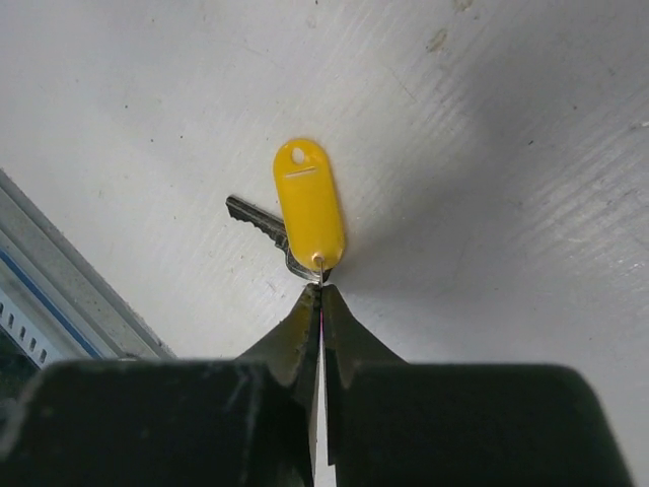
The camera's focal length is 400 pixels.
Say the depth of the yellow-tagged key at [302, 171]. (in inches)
approximately 5.5 in
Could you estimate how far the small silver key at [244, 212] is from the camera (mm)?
approximately 160 mm
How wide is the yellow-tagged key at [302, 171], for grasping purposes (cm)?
approximately 2.0 cm
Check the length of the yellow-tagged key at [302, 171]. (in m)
approximately 0.048 m
